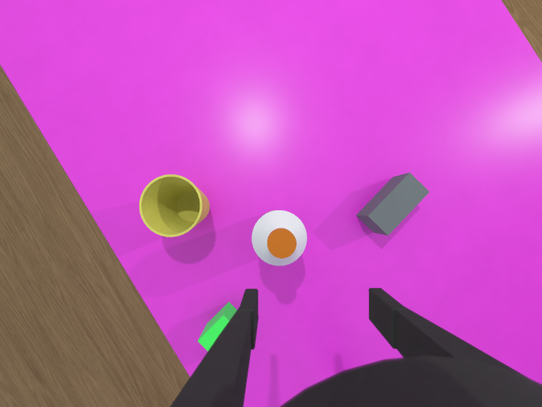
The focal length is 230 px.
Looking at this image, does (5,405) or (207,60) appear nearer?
(207,60)

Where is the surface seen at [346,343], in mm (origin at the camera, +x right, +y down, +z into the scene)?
(127, 235, 394)

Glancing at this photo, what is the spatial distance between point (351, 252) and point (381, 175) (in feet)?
0.465

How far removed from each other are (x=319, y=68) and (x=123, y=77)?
33.9 cm

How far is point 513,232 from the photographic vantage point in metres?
0.404

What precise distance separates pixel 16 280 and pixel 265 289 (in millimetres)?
1625

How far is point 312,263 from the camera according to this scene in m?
0.397

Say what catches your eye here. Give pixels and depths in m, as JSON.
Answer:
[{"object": "cup", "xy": [172, 205], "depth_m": 0.381}, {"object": "bottle", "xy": [279, 237], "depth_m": 0.238}, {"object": "block", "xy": [392, 203], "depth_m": 0.354}]

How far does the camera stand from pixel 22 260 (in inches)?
49.56

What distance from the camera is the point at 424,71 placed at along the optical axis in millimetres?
410

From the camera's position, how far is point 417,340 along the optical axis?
102 millimetres

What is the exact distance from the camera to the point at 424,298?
39.9 cm

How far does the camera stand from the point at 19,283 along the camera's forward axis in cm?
125.5

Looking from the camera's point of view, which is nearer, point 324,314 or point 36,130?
point 324,314

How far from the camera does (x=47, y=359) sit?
124.6 cm

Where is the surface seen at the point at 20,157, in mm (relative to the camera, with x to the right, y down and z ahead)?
(-1362, -248, 1275)

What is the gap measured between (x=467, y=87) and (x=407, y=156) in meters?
0.163
